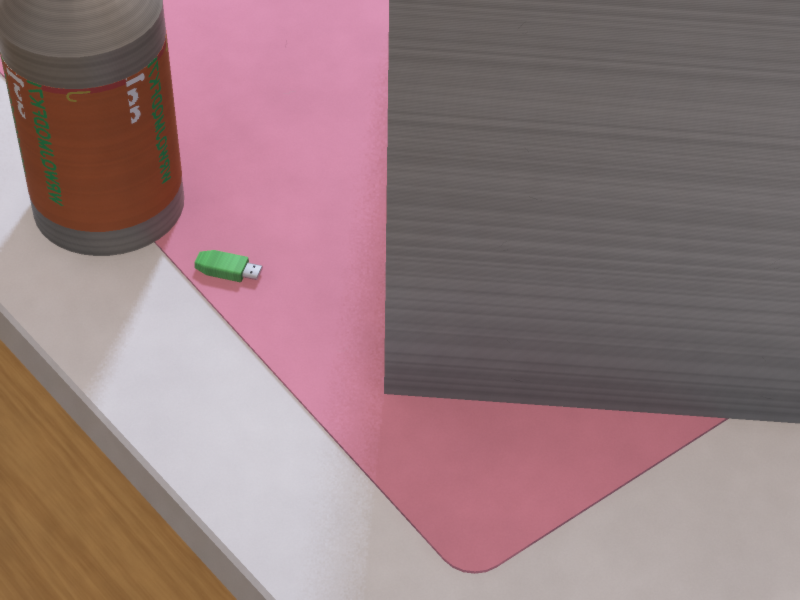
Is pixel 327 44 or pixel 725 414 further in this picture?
pixel 327 44

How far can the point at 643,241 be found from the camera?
0.597 m

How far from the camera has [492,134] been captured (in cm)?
56.6

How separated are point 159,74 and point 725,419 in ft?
0.896

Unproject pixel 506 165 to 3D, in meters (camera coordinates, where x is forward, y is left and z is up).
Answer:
(0.576, -0.038, 0.047)

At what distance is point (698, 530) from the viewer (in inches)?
24.77

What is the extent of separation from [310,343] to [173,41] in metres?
0.219

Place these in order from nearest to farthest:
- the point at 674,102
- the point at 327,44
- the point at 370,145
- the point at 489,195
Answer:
the point at 674,102
the point at 489,195
the point at 370,145
the point at 327,44

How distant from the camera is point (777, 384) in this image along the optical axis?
0.648m

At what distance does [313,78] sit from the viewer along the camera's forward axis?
0.812 meters

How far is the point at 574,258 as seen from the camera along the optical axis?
0.606 metres

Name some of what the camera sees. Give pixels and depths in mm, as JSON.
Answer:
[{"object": "plug", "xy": [226, 266], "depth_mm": 712}]

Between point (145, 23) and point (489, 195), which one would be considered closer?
point (489, 195)

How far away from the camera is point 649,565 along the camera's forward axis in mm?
618

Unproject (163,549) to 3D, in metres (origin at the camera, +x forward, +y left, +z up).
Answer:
(1.697, 0.246, -0.260)

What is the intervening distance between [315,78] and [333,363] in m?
0.189

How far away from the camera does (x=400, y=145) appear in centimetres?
57.3

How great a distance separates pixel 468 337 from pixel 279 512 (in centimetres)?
10.0
